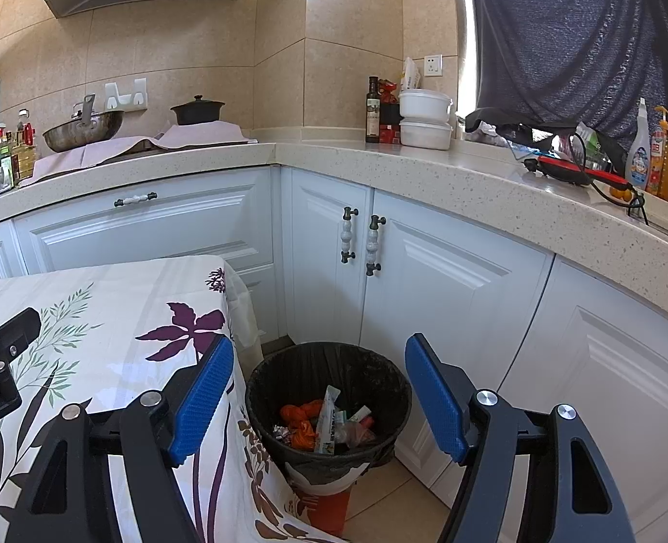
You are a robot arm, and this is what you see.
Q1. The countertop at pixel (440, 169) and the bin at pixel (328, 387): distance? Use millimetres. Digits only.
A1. 413

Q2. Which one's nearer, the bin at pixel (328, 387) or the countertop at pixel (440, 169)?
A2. countertop

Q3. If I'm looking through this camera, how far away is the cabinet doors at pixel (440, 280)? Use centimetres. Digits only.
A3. 45

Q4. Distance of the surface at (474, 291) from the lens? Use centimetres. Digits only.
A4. 40

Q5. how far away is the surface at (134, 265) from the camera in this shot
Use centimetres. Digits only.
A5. 46

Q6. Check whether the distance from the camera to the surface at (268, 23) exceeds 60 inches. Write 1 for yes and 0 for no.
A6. 0

